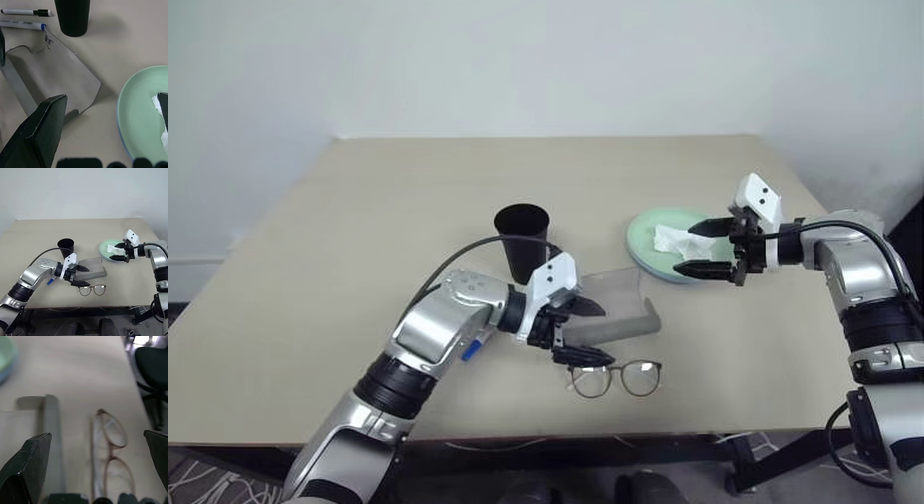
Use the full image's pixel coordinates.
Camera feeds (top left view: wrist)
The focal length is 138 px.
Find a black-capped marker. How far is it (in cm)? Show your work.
Location: (25, 12)
Opposite edges: (1, 12), (51, 13)
Span in pixels = √((51 − 1)² + (13 − 12)²) = 50 px
True span ≈ 11.0 cm
Depth = focal length × true span / span in pixels = 138 × 11.0 / 50 = 30.4 cm
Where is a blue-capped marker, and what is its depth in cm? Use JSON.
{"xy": [20, 24], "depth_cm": 27.2}
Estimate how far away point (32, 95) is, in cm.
20.3
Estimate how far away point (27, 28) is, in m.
0.281
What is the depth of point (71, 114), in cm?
18.6
